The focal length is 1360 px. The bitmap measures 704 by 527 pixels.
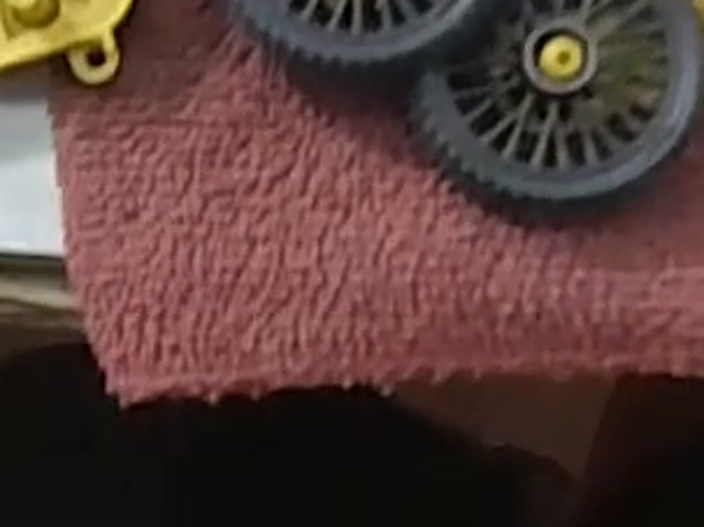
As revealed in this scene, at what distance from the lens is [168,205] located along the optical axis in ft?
0.580

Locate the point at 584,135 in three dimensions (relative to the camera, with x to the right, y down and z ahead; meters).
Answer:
(0.030, -0.016, 0.177)

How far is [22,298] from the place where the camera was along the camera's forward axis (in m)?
0.187

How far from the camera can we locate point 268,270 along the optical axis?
0.177 metres

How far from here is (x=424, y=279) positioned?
179 millimetres

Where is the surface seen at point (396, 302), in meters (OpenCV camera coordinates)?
(0.006, 0.005, 0.179)

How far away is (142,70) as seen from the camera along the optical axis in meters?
0.180

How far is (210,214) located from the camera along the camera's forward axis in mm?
177

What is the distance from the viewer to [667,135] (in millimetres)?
175

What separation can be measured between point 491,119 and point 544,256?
0.063 ft

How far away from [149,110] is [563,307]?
6.0 centimetres

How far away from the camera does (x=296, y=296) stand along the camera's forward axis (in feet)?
0.584

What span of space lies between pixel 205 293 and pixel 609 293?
52 millimetres

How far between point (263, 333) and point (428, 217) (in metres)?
0.026

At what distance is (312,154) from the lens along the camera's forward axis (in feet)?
0.590

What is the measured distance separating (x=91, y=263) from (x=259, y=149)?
2.7 centimetres

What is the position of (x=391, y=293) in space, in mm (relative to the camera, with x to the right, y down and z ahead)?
(5, 4, 179)
